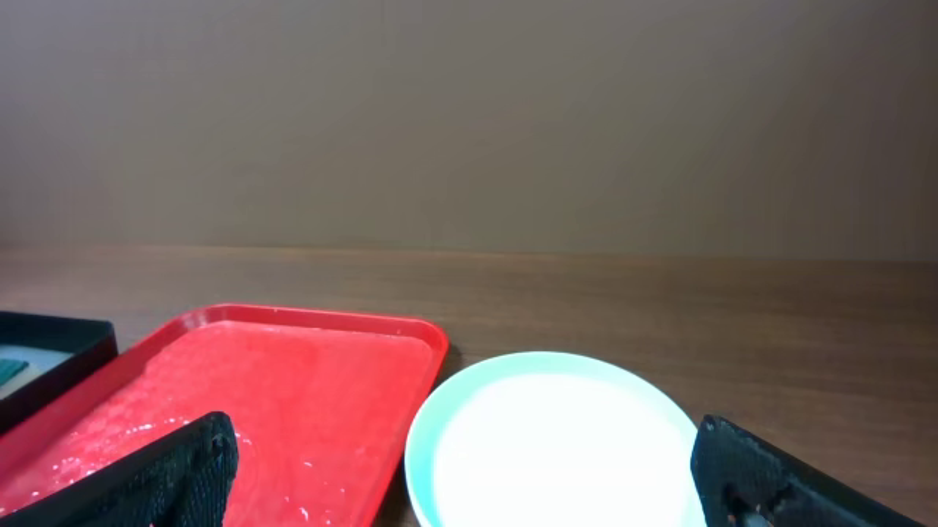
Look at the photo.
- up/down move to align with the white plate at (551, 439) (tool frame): 17.5 centimeters down
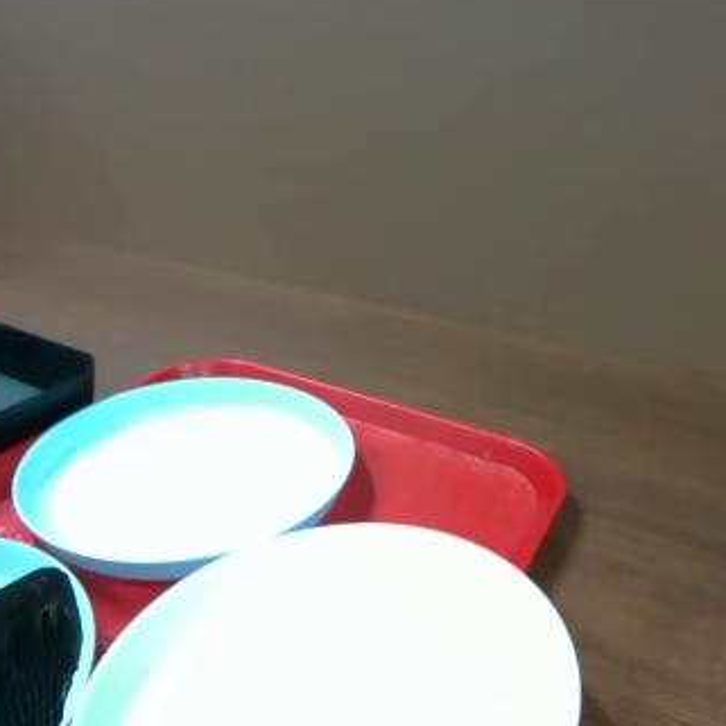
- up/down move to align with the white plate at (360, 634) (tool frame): 18.2 centimeters down
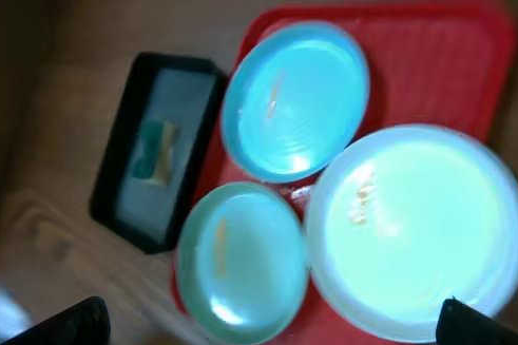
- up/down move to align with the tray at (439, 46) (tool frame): 5.9 centimeters up
